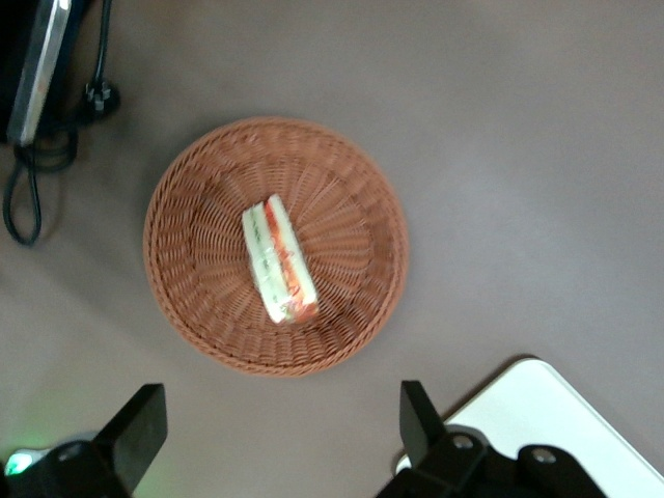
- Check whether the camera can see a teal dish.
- Nope.
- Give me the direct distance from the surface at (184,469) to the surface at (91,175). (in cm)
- 42.2 cm.
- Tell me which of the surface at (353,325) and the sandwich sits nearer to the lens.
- The sandwich.
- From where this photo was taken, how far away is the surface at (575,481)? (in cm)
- 8.8 cm.
